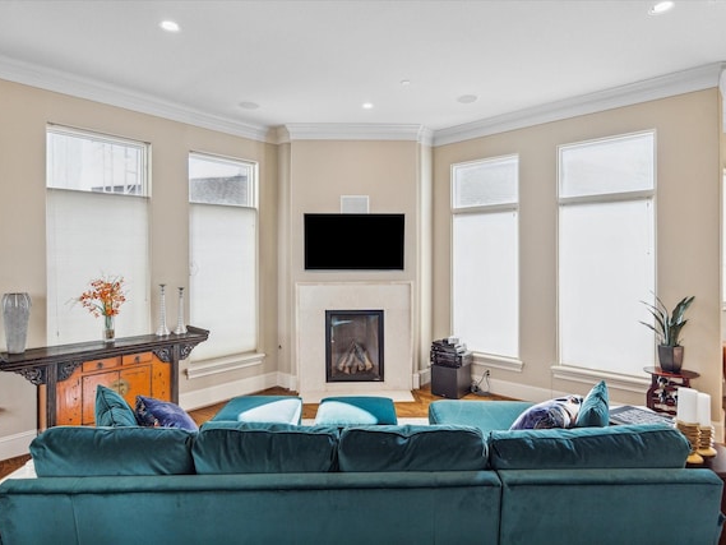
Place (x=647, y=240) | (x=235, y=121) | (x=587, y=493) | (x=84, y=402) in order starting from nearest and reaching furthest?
(x=587, y=493) → (x=84, y=402) → (x=647, y=240) → (x=235, y=121)

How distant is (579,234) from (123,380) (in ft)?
14.0

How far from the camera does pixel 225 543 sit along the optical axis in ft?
5.28

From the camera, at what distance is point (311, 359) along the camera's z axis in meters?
4.98

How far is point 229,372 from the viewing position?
4.87m

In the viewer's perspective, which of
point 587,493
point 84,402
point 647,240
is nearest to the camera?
point 587,493

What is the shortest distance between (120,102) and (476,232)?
3.77m

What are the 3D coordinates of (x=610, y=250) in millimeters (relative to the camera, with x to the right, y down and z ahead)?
(2298, -201, 4234)

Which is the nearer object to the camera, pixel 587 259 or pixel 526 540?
pixel 526 540

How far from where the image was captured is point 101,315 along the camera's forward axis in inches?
152

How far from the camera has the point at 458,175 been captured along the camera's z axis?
5.30 meters

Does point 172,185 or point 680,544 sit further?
point 172,185

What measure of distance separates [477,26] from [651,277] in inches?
105

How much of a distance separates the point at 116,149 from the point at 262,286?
199 cm

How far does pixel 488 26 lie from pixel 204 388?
4.08m

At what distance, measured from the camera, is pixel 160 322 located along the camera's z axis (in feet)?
13.9

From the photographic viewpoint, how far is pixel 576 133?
14.4 feet

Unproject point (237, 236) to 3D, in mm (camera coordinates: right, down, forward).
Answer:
(-1366, -390, 4936)

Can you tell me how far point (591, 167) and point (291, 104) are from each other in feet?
9.60

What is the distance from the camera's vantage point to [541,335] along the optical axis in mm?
4651

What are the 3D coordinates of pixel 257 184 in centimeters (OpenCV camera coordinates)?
(-120, -100, 511)

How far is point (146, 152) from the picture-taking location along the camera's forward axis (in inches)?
166

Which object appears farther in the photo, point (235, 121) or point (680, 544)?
point (235, 121)
